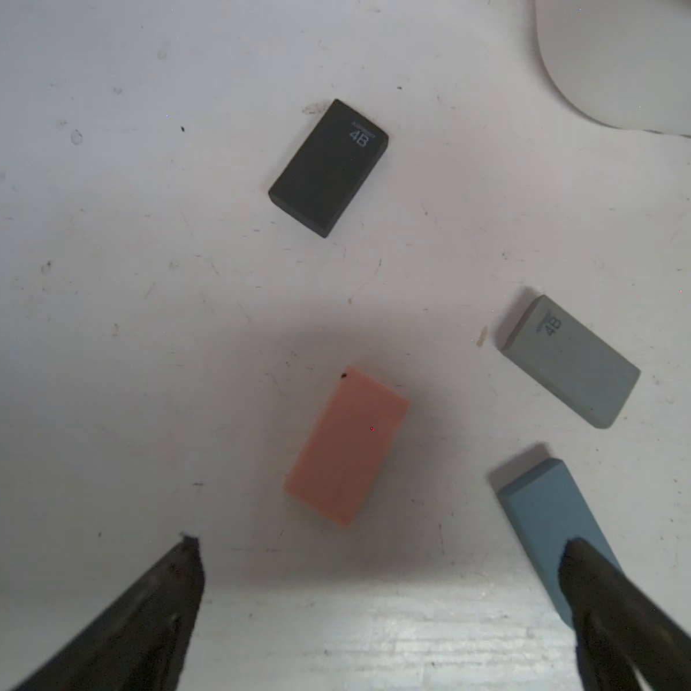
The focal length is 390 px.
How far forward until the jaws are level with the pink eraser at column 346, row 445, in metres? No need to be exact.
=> 0.04m
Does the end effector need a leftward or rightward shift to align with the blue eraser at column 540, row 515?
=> right
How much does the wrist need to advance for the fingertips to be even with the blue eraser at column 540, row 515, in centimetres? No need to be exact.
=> 3cm
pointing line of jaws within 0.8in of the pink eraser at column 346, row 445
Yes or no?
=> yes
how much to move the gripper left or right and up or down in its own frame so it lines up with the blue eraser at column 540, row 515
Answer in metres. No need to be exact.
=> right: 0.06m and down: 0.02m
